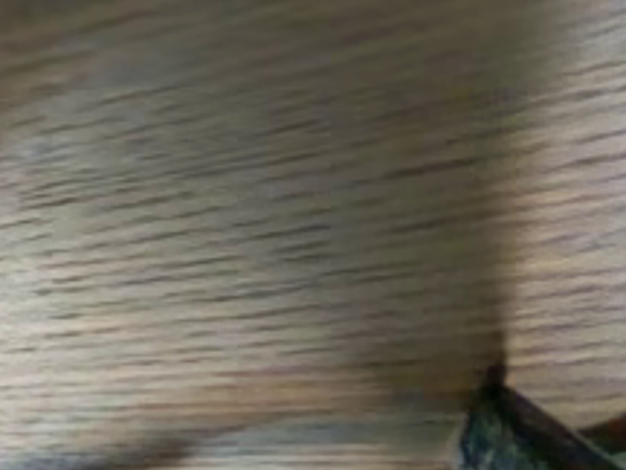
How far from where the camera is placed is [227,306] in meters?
0.099

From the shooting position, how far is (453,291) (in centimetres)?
9.3

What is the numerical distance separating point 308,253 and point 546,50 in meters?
0.030

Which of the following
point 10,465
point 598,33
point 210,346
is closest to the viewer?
point 598,33

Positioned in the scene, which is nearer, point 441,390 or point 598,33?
point 598,33

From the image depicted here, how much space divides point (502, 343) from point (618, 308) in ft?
0.038

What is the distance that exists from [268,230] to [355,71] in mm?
21

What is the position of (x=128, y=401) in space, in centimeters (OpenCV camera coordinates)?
(-2.3, 2.0, 11.6)

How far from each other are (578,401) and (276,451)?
0.119 feet

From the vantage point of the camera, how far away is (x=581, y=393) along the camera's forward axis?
103 mm

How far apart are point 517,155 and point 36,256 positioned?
0.049 metres

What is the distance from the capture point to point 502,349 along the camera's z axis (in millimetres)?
99

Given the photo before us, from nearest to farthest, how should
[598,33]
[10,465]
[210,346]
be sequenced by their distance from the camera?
[598,33], [210,346], [10,465]

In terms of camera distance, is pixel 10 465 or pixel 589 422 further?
pixel 10 465

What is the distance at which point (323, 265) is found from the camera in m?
0.092

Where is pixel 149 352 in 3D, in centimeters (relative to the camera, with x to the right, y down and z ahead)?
(-1.9, 1.3, 10.7)

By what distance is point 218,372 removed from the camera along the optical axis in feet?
0.356

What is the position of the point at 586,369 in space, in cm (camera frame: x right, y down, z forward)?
(2.6, 1.3, 10.0)

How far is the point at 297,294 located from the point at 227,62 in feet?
0.096

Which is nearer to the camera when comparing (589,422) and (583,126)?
(583,126)

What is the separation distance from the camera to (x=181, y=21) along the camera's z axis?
0.238 ft

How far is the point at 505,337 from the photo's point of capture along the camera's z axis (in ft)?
0.320

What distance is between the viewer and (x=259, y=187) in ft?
0.280
